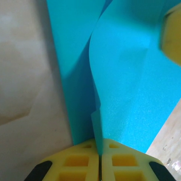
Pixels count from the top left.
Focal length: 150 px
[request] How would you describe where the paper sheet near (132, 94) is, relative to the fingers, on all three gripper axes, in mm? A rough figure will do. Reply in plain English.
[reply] Your fingertips get to the paper sheet near (132, 94) if you move the hand 21 mm to the right, 27 mm up and 18 mm forward.
